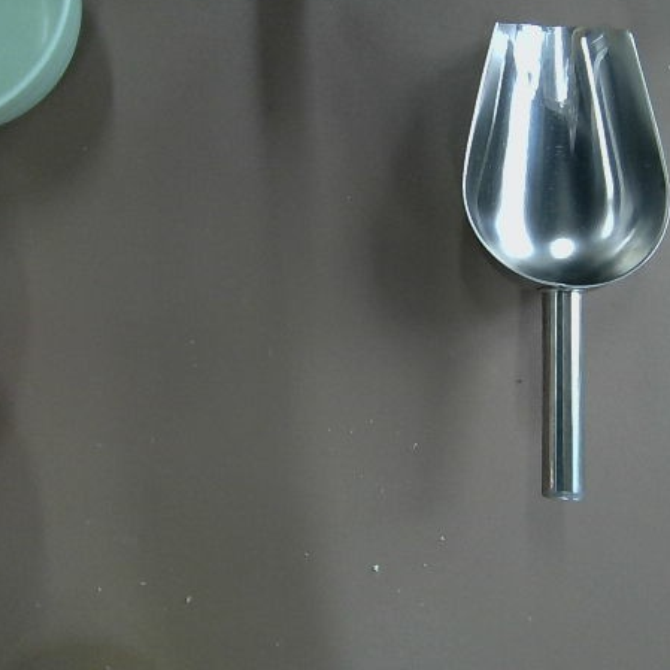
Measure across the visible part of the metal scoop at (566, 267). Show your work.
True span ≈ 23.3 cm
Edge pixels: (566, 27), (566, 499)
Apparent span = 499 - 27 = 472 px
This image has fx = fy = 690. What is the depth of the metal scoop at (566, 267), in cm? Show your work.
Depth = focal length · true span / apparent span = 690 · 23.3 / 472 = 34.1 cm
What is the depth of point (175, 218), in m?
0.359
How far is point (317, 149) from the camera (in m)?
0.361
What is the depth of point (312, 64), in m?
0.362
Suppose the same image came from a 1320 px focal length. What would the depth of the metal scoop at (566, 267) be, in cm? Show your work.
Depth = focal length · true span / apparent span = 1320 · 23.3 / 472 = 65.2 cm
